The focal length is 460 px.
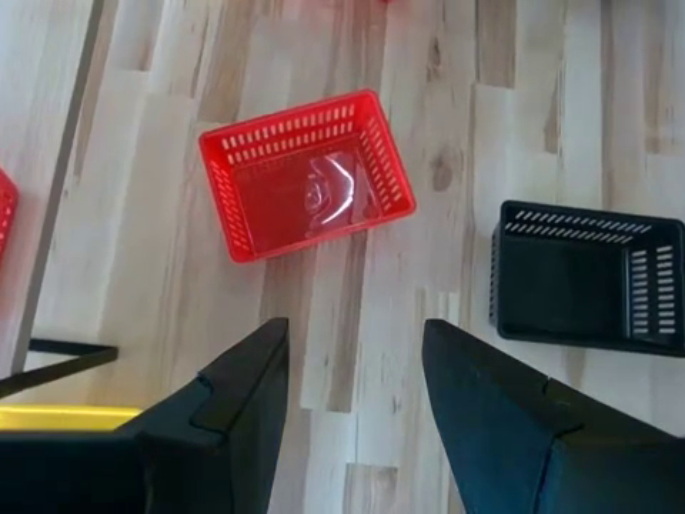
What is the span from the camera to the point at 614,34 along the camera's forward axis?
490mm

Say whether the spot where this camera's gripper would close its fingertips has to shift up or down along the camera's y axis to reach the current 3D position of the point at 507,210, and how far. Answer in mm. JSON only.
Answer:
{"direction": "up", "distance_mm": 59}

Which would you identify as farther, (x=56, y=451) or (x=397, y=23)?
(x=397, y=23)

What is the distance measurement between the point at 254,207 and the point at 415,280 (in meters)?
0.16

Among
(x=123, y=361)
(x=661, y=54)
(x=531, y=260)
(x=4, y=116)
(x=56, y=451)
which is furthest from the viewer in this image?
(x=661, y=54)

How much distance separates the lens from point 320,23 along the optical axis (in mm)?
461

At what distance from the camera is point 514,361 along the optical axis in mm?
82

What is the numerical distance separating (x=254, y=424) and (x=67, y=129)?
11.08 inches

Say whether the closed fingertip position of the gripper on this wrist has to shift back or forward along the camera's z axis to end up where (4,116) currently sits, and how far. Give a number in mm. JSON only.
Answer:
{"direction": "forward", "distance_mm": 158}

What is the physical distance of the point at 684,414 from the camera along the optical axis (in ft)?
1.41

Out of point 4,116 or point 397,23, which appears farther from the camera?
point 397,23

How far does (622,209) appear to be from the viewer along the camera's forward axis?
45.6cm

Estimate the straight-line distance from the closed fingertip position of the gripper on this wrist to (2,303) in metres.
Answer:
0.24

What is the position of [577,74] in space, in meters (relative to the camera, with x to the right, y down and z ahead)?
(0.238, -0.185, 0.478)

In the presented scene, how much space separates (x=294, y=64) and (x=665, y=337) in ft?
1.35

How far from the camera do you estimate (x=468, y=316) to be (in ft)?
1.40

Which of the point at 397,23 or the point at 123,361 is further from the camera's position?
the point at 397,23

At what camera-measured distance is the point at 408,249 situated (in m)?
0.43

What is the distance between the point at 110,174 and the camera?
416mm

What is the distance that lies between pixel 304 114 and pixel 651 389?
397 mm

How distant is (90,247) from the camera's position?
404 mm

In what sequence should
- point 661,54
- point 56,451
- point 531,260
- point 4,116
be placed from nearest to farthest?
point 56,451 → point 4,116 → point 531,260 → point 661,54

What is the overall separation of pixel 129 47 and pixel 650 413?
1.956ft

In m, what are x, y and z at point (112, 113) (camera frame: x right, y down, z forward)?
(-0.218, -0.135, 0.426)

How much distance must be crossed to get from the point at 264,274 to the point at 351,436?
16.0 centimetres

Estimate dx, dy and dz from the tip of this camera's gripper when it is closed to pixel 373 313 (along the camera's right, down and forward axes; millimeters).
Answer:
(22, 31, 308)

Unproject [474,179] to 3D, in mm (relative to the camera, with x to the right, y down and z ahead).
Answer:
(126, -74, 448)
